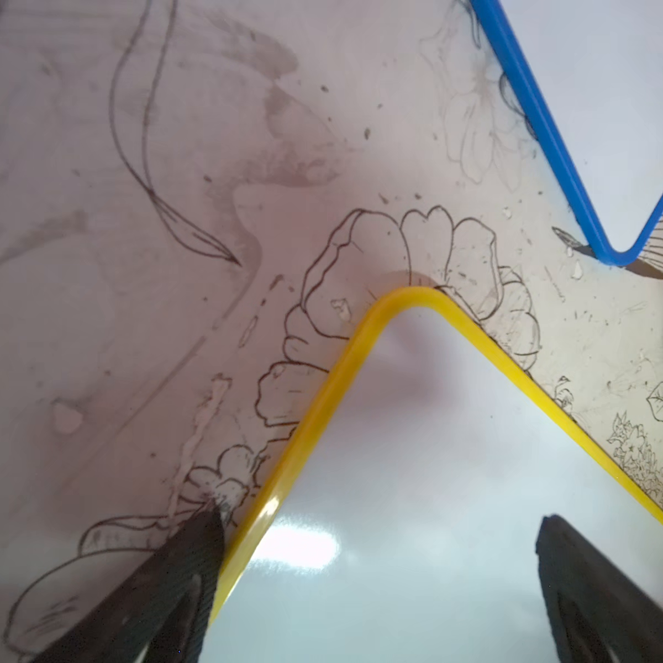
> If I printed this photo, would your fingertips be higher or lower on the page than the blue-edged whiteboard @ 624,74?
lower
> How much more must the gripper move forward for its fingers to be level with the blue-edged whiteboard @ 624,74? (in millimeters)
107 mm
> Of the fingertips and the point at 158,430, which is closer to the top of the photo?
the point at 158,430
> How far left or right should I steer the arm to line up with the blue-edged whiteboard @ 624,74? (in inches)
right 3.7 in
